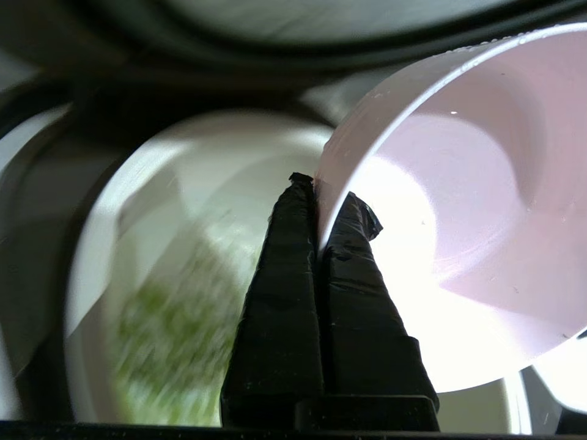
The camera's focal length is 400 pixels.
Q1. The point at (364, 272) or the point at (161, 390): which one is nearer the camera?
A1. the point at (364, 272)

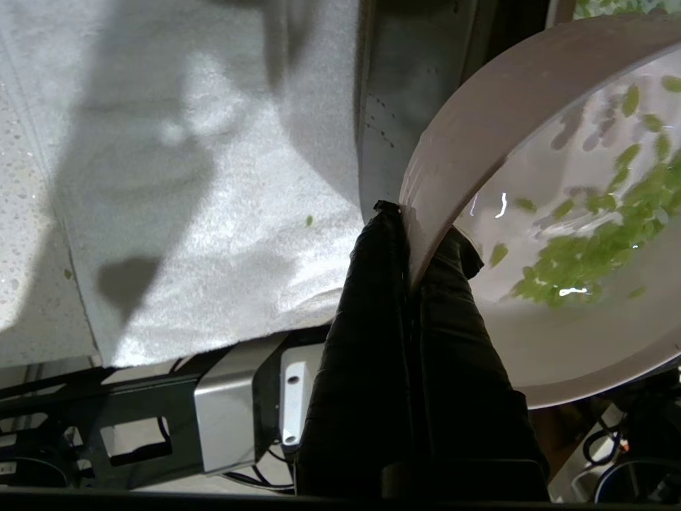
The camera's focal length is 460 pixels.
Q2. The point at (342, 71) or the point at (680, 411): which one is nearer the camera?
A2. the point at (342, 71)

